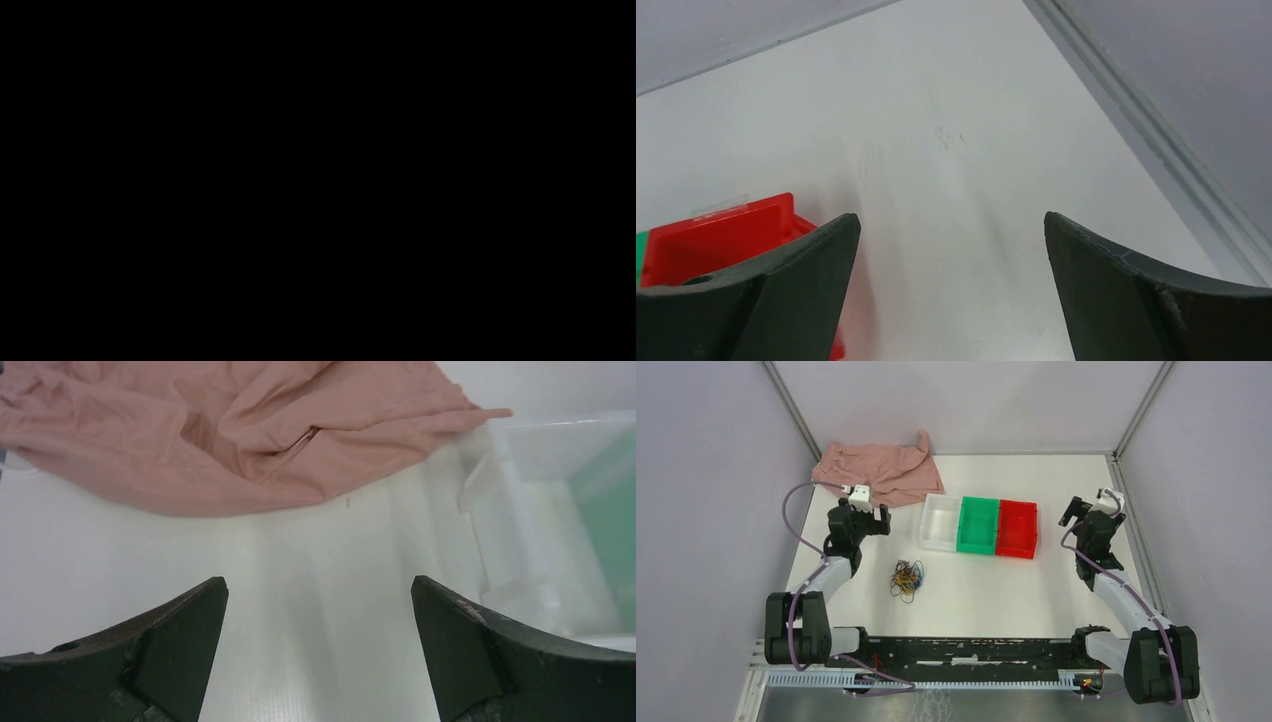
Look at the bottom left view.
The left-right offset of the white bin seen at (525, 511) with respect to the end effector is 13.5 cm right.
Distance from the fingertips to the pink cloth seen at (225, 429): 20.5 cm.
